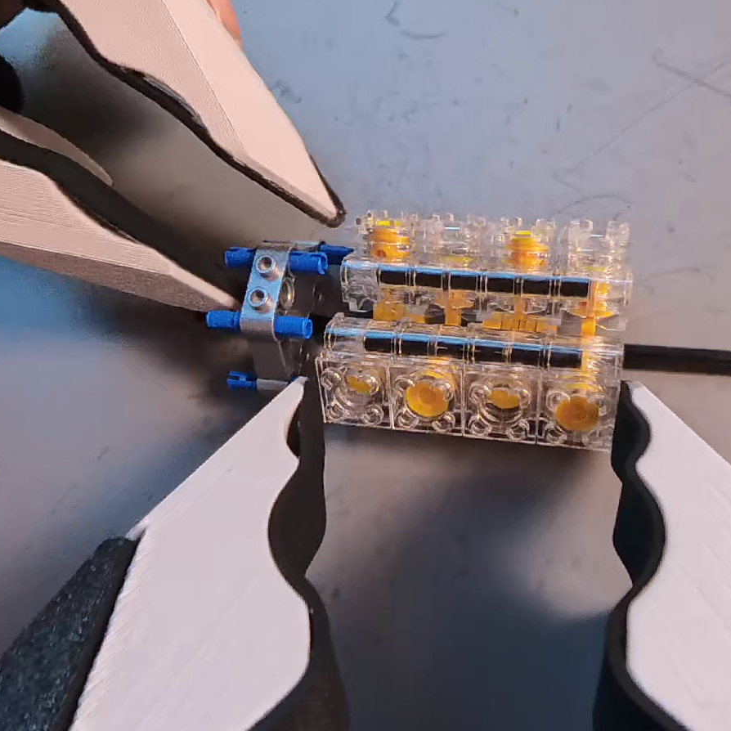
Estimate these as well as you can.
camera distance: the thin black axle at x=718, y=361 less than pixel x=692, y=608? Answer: nope
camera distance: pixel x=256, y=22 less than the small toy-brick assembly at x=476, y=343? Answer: nope
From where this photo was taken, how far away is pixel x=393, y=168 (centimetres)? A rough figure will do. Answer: 19 cm
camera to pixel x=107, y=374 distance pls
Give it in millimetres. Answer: 194 mm
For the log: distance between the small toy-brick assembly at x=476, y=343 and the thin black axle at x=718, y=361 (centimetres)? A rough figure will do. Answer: 6 cm
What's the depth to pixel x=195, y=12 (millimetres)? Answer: 146 mm
